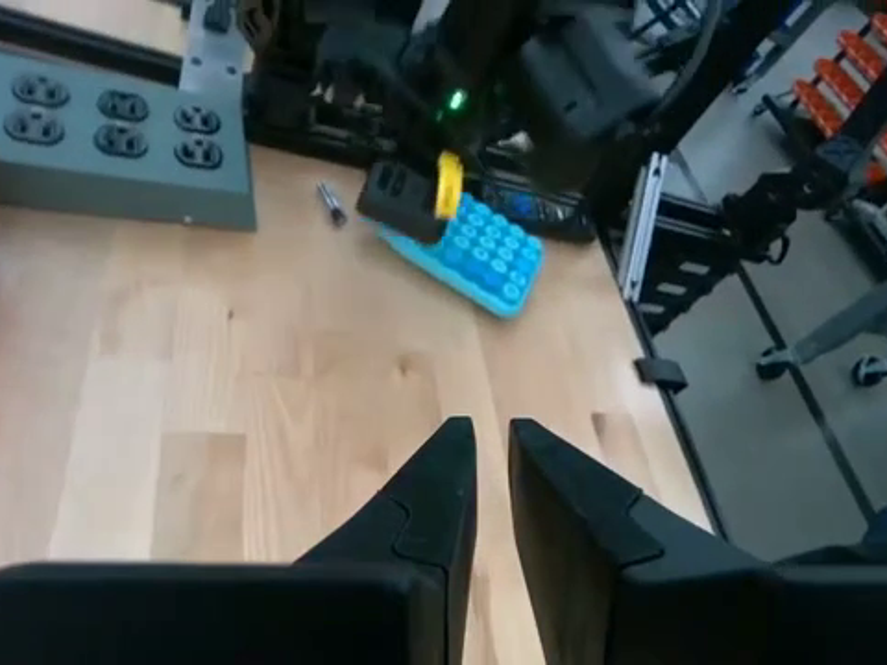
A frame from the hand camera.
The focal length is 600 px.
In image space from the wrist cam, does the gripper go up or down toward the power strip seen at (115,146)?
(A) up
(B) down
=> (A) up
can u tell if the power strip is left or right of gripper
(A) right
(B) left
=> (B) left
Project the fingertip-to-power strip vector onto the approach axis: how long is it?
(A) 79.3 centimetres
(B) 51.6 centimetres
(C) 33.6 centimetres
(D) 121.7 centimetres
=> (C) 33.6 centimetres
